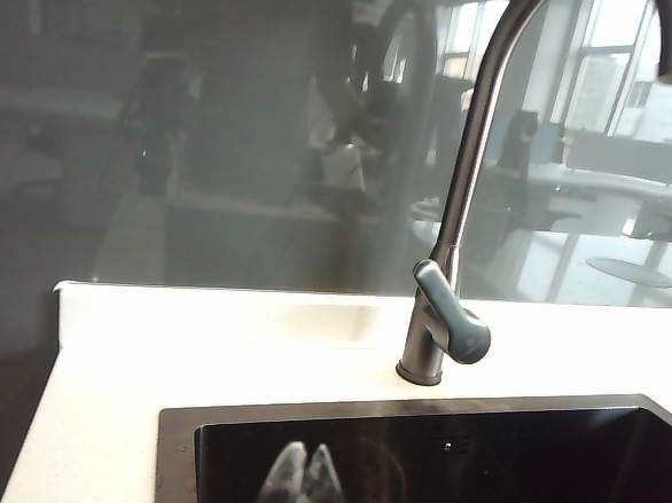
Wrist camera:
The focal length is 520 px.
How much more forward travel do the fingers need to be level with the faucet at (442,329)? 31.0 centimetres
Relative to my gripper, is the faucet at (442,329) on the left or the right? Right
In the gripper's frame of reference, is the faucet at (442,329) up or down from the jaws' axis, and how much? Down: 19.9 centimetres
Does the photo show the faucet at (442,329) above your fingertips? Yes
